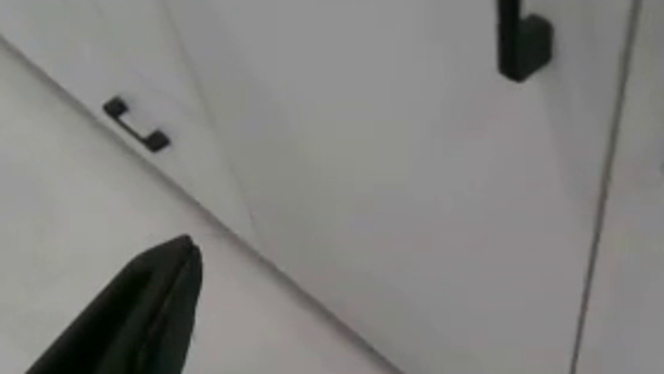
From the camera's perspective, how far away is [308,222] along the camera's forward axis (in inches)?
26.61

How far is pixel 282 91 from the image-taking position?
0.540 metres

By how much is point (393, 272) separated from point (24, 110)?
833 mm

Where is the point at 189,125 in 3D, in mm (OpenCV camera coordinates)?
(-131, -55, 768)

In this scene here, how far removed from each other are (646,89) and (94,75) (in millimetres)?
764

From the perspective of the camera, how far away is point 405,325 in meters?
0.640

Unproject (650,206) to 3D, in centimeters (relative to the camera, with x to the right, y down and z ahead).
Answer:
(13.0, 0.7, 30.7)

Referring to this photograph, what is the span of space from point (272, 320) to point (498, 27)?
69.3cm

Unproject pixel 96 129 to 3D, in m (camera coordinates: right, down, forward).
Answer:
(-0.331, -0.076, 1.184)

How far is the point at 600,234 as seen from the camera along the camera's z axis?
1.131 ft

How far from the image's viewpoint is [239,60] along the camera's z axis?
569 millimetres

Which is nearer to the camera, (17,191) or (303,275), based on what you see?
(303,275)

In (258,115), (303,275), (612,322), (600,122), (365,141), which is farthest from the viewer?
(303,275)

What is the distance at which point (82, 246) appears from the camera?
106.3cm

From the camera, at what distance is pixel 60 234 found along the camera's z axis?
1084mm

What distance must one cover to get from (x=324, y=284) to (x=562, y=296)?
380 mm

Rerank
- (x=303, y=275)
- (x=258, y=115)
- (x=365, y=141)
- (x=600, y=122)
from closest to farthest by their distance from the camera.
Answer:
(x=600, y=122), (x=365, y=141), (x=258, y=115), (x=303, y=275)

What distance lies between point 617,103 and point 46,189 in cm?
98.2

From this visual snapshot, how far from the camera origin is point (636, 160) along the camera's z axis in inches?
11.72

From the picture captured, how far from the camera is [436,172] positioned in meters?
0.436

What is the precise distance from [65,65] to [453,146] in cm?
73.4

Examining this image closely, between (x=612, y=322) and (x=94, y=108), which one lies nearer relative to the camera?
(x=612, y=322)

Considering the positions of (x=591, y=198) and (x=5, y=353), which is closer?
(x=591, y=198)
